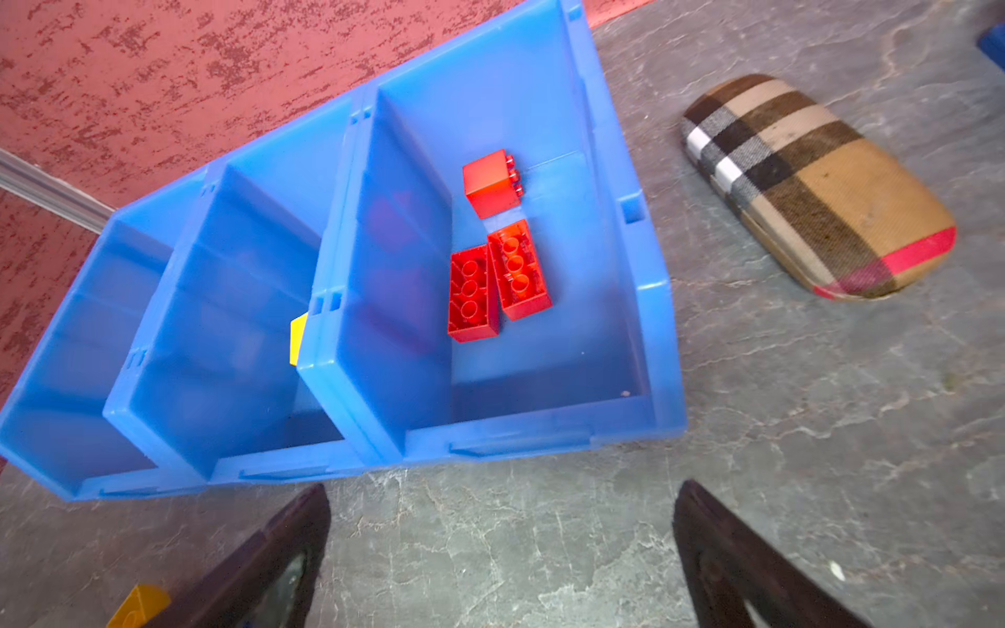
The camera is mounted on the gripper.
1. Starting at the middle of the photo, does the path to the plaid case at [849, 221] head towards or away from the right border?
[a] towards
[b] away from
a
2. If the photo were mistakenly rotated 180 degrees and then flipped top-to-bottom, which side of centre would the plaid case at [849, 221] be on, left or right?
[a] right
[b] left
b
